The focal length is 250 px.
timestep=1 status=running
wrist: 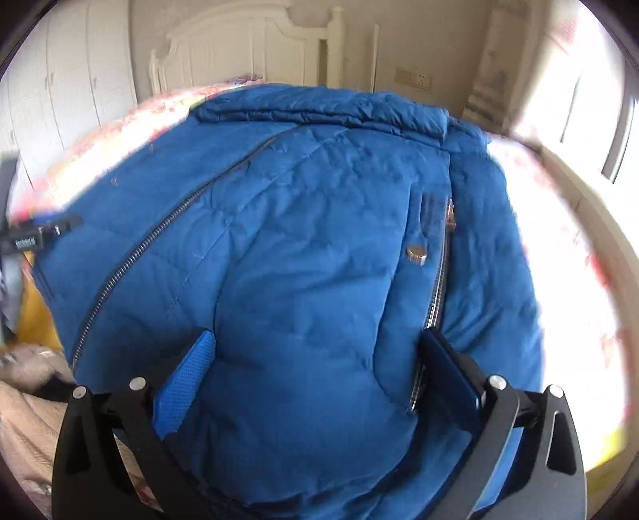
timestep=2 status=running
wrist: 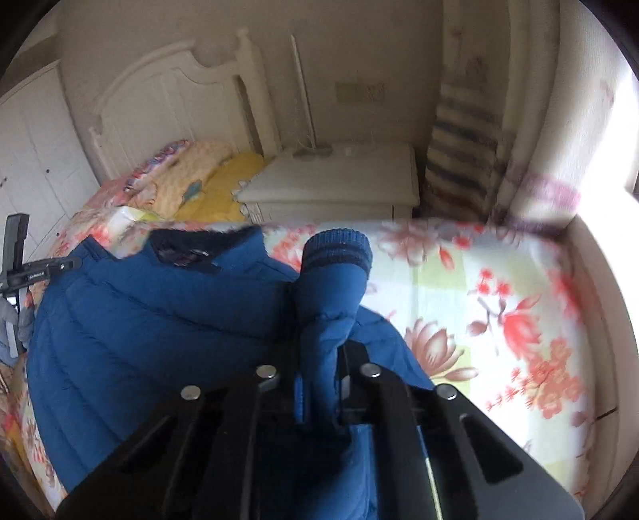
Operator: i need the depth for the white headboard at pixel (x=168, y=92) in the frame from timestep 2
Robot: About 31.0 inches.
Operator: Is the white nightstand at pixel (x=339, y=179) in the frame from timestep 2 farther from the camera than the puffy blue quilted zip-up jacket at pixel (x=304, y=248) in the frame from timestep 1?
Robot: Yep.
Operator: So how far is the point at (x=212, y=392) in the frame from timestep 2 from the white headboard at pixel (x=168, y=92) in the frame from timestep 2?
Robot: About 51.0 inches.
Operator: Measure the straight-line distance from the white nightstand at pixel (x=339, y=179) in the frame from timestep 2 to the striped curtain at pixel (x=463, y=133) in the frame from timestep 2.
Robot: About 14.2 inches.
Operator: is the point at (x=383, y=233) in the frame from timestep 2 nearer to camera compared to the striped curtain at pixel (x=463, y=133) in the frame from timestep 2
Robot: Yep.
